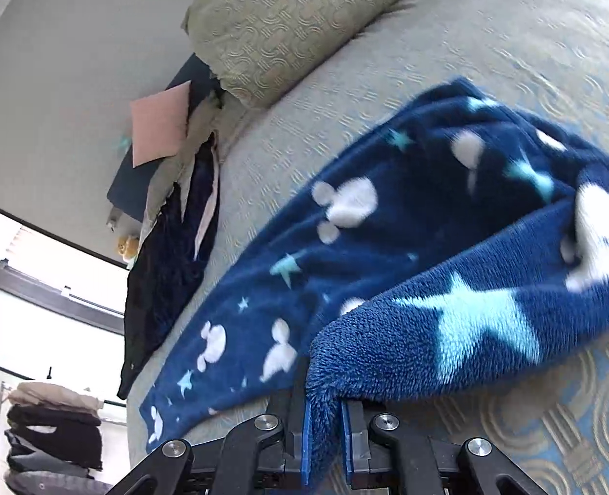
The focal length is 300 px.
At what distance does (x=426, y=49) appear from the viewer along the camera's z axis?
15.20 inches

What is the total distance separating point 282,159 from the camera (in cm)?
53.5

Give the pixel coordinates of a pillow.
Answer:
[286, 11]

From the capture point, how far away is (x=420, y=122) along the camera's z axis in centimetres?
25.0

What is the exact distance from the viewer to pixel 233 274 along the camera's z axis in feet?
1.425

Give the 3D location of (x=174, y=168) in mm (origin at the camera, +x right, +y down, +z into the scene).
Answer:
(-618, -388, 1316)

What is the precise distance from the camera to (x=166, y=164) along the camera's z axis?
138.2 cm

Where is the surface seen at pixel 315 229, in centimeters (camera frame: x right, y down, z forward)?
(1.2, -2.0, 33.1)

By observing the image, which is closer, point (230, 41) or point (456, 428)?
point (456, 428)

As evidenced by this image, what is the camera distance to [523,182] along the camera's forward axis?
0.507 feet

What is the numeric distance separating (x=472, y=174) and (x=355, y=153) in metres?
0.147

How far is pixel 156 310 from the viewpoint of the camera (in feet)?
2.255

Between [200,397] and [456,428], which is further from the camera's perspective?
[200,397]

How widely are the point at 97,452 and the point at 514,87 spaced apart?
2169 mm

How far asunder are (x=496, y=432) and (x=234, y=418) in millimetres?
306

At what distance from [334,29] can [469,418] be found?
2.588 feet

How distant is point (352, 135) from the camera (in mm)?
410

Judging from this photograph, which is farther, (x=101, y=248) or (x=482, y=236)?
(x=101, y=248)
